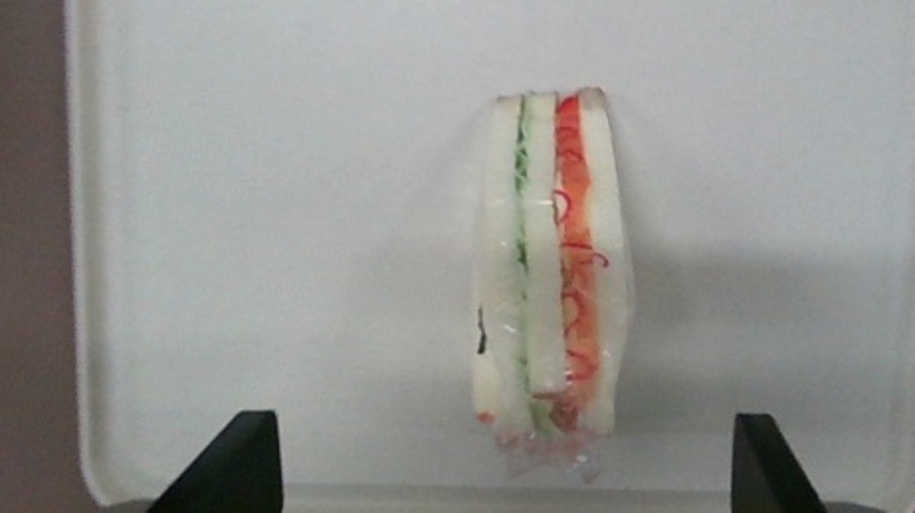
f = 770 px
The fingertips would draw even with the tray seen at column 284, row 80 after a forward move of 17 cm.
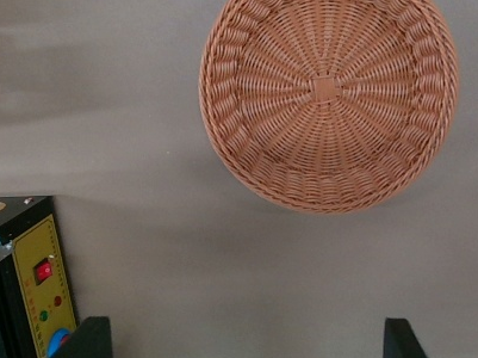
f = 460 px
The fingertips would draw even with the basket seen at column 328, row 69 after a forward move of 42 cm.
